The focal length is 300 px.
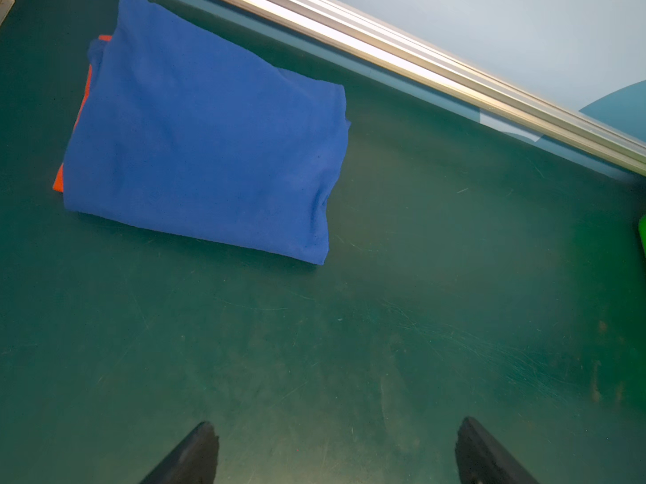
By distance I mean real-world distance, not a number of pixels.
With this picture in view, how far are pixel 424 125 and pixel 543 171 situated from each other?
0.237 meters

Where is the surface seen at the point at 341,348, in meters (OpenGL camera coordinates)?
(0.020, -0.108, -0.318)

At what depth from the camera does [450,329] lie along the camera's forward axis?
14.18 inches

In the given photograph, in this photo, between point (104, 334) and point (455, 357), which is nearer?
point (104, 334)

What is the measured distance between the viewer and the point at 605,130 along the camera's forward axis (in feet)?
1.478

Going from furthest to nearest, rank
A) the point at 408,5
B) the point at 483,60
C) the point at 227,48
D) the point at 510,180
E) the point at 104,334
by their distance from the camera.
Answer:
the point at 510,180 > the point at 483,60 > the point at 408,5 > the point at 227,48 > the point at 104,334

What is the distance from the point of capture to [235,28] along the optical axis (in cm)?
40.2

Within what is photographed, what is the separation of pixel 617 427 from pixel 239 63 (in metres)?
0.651

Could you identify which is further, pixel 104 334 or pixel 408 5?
pixel 408 5

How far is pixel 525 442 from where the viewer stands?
34.3cm

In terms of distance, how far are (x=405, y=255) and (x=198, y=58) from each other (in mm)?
303

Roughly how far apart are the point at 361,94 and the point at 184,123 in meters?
0.250

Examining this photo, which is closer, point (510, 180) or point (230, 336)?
point (230, 336)

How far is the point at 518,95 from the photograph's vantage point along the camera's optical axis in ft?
1.377

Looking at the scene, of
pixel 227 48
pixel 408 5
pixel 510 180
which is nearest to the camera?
pixel 227 48

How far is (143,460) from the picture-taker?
24.9 cm

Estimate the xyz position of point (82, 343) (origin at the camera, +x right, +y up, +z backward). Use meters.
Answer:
(-0.204, -0.081, -0.263)

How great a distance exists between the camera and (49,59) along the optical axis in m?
0.329

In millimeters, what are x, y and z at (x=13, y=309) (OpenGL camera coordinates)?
(-255, -52, -258)

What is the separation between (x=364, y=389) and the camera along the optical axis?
31.2cm

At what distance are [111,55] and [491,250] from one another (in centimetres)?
47.9

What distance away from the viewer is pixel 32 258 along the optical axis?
0.272 meters

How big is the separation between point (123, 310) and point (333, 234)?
218 millimetres
